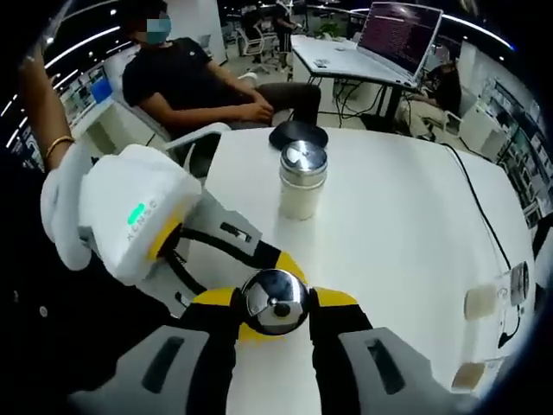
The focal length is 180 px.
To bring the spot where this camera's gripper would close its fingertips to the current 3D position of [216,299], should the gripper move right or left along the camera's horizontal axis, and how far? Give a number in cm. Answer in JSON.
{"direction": "left", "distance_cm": 4.3}

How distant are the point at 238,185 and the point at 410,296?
286mm

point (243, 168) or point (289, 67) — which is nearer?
point (243, 168)

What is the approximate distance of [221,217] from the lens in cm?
13.9

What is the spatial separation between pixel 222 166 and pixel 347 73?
306 mm

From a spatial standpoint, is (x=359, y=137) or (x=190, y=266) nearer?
(x=190, y=266)

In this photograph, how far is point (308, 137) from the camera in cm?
28.5

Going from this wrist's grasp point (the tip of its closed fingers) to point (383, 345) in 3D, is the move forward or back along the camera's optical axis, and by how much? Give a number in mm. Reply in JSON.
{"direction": "back", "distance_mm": 84}

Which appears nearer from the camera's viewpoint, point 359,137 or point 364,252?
point 364,252

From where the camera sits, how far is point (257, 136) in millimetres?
329

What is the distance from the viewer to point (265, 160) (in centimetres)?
29.0

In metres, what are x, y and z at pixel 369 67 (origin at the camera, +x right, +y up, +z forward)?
(0.230, 0.339, 0.296)

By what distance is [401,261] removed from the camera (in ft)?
0.604

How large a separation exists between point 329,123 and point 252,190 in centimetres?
172.6

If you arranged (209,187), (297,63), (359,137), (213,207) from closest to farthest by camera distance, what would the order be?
1. (213,207)
2. (209,187)
3. (359,137)
4. (297,63)

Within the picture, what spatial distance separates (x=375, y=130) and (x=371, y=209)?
1.688m

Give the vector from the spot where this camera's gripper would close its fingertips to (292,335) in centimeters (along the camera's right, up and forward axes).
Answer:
(0.8, -7.7, 2.7)

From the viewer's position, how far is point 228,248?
142mm

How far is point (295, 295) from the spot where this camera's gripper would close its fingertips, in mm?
26

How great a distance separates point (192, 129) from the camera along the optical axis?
1.887ft

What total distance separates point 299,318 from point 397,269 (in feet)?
0.535

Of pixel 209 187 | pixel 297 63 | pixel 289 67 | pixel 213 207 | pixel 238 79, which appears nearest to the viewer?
pixel 213 207

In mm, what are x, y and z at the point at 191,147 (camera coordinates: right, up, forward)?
(-412, 298, 806)

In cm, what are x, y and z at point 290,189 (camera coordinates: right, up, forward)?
(1.6, 1.7, 17.8)

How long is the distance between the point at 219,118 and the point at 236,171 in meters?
0.395

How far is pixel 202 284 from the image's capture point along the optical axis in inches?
7.42

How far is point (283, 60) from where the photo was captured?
2.610 metres
